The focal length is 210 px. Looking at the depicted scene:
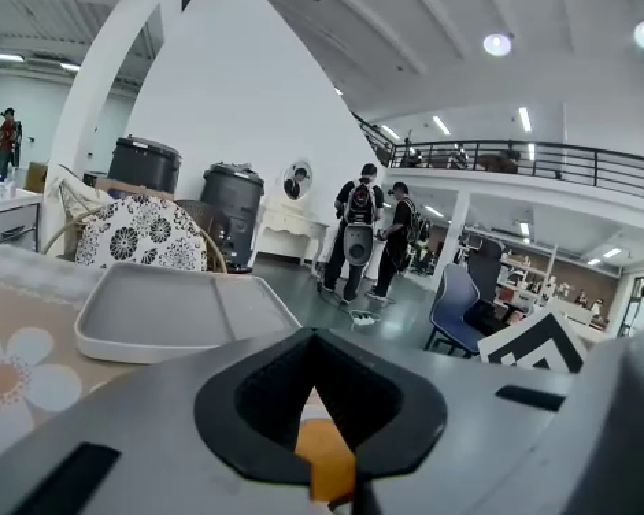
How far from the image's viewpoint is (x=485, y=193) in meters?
3.546

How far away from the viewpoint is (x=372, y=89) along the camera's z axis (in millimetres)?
5796

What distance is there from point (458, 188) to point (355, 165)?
102.26 inches

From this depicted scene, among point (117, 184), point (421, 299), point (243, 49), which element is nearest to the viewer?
point (117, 184)

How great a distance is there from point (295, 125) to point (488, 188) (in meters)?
3.946

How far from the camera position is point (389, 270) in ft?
9.593

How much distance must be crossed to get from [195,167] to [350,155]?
7.539 feet

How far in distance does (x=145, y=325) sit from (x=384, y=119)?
26.856ft

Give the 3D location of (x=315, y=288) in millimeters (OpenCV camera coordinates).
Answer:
(-72, 370, 2473)

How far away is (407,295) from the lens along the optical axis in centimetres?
362.1

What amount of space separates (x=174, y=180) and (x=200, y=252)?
1.433 meters

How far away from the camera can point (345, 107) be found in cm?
271.9

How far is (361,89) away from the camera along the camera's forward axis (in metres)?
5.894

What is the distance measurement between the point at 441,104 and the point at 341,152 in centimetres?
440.4

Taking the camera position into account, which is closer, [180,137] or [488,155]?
[180,137]

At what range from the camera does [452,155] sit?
4.547m

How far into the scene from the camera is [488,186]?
3.478 m

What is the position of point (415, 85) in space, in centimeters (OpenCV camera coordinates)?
(299.4, -513.8, 479.0)

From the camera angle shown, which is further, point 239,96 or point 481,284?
point 239,96

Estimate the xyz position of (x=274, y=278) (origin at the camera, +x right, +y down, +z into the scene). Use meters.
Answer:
(-0.530, 0.246, 2.301)

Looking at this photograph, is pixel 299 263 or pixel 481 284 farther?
pixel 299 263

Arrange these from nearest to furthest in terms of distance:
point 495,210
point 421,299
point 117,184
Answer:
1. point 117,184
2. point 421,299
3. point 495,210

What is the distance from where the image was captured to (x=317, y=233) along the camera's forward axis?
8.929 feet
